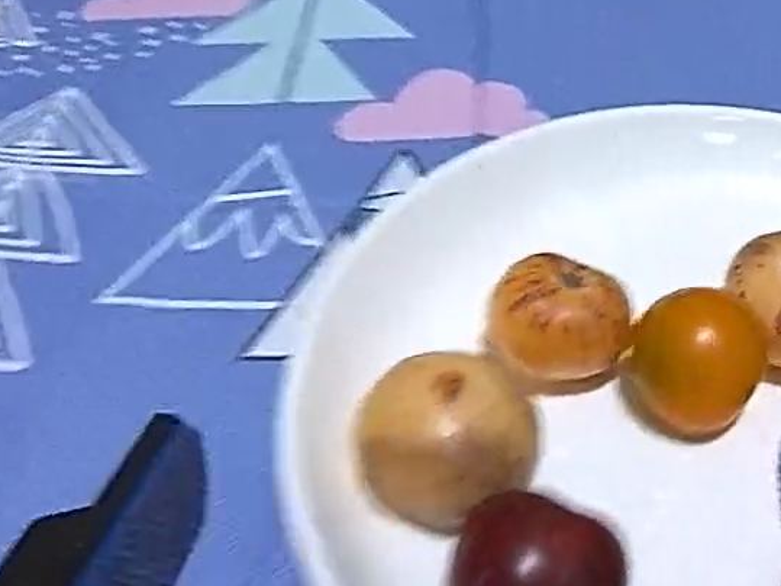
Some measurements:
(1) Which way across the photo must the yellow-orange fruit located at [697, 361] be dragged so that it reaches the white plate located at [448, 202]? Answer right or left.
Solution: left
(2) In the image, does the white plate located at [448, 202] appear up or down from the yellow-orange fruit located at [697, 361]?
Solution: up
(3) Is a gripper opening of 3.1 inches wide enough to fit around the yellow-orange fruit located at [697, 361]?
Solution: Yes.
